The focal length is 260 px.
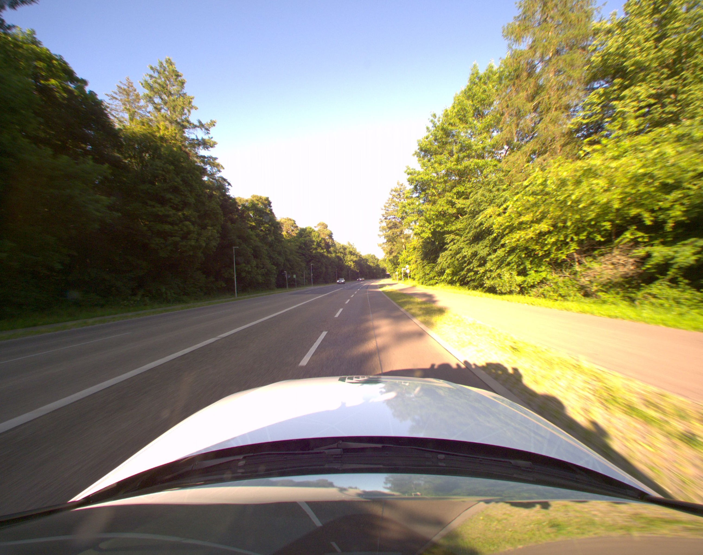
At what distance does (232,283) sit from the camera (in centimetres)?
3062

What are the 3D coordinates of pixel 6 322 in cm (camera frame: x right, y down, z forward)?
(-1456, 191, 1094)

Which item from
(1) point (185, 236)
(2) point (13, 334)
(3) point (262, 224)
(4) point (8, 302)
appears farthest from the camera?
(3) point (262, 224)

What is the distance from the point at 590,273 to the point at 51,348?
60.2 ft

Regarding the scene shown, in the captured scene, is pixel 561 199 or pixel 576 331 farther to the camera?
pixel 561 199

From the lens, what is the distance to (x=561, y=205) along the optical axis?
13.3 meters

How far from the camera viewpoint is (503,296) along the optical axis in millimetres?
14743

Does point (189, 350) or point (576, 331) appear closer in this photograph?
point (189, 350)

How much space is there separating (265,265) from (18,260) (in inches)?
1109

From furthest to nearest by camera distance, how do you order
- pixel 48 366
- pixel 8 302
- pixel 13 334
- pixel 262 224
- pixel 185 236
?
pixel 262 224 → pixel 185 236 → pixel 8 302 → pixel 13 334 → pixel 48 366

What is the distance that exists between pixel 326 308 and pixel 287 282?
46.3 metres

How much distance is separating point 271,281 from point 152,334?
109 feet

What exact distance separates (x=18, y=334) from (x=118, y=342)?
5658mm

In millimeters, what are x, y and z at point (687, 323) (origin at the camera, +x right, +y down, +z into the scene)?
(8129, 1149, 6451)

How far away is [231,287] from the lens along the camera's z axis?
27612mm

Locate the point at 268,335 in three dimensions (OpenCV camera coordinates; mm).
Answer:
(-2492, 1657, 7420)

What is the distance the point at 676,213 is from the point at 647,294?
2688 mm

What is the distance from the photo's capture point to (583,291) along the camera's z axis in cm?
1184

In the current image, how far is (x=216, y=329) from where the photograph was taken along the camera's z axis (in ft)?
27.6

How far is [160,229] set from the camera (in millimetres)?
18210

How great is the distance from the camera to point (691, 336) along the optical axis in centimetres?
566

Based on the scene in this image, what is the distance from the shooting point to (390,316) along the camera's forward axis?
10.8 meters

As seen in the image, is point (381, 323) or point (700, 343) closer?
point (700, 343)
